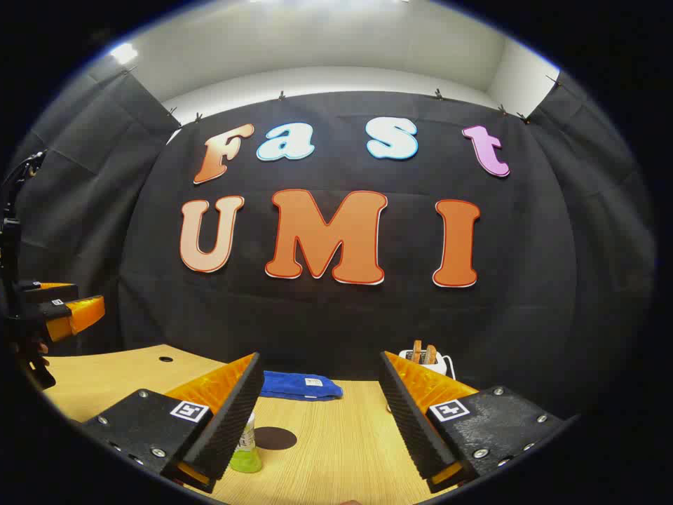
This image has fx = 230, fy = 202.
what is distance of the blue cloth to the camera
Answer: 50.6 centimetres
